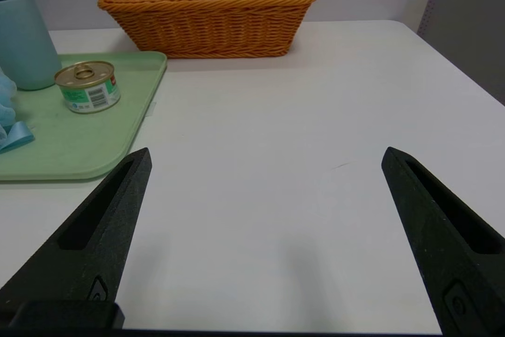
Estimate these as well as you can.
1. Width of the tin can at [86, 81] please.
Options: 10.6 cm | 3.0 cm | 5.7 cm
5.7 cm
2. the depth at the orange basket at [186, 28]?
Options: 196.4 cm | 427.8 cm | 90.1 cm | 41.4 cm
41.4 cm
3. How far back from the lens is the tin can at [86, 81]?
Options: 19.1 cm | 55.8 cm | 32.6 cm
32.6 cm
